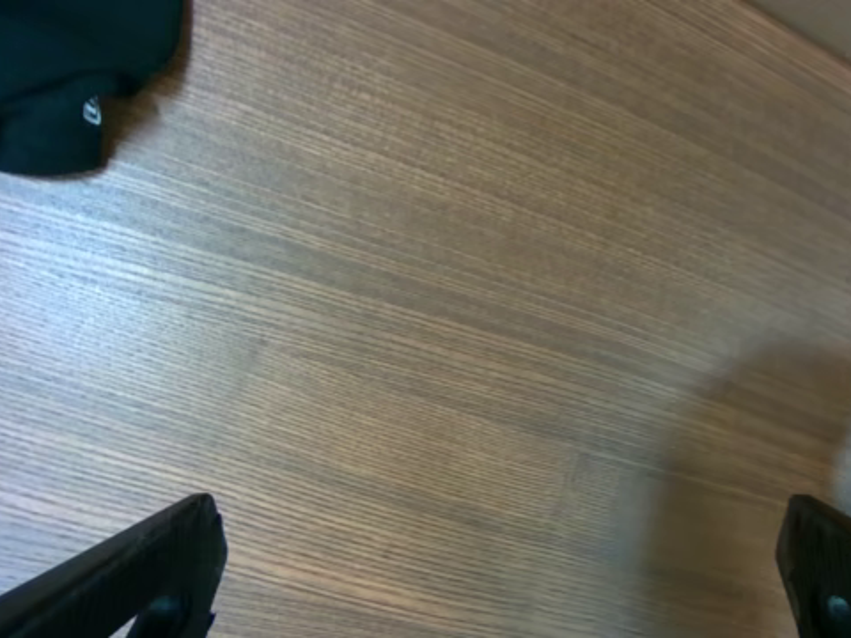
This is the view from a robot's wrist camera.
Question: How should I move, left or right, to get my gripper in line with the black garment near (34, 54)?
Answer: Left

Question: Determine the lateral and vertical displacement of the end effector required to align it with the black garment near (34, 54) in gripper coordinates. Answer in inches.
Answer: 7.2 in to the left, then 2.7 in up

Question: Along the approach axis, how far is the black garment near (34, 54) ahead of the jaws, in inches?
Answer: Approx. 6.8 in

